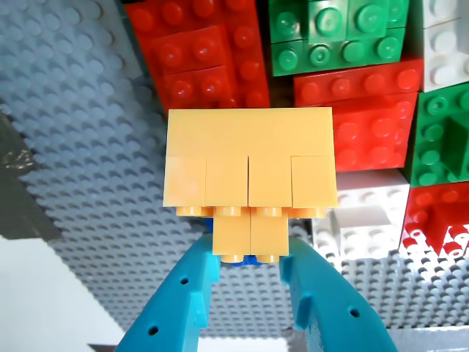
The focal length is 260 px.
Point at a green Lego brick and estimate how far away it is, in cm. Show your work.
Pixel: (297, 56)
Opposite edges: (273, 60), (401, 44)
Apparent span = √((401 − 273)² + (60 − 44)²) = 129 px
True span ≈ 3.0 cm
Distance from the camera = focal length × true span / apparent span = 260 × 3.0 / 129 = 6.0 cm
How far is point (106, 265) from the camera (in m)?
0.155
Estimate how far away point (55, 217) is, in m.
0.135
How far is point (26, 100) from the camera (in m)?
0.098
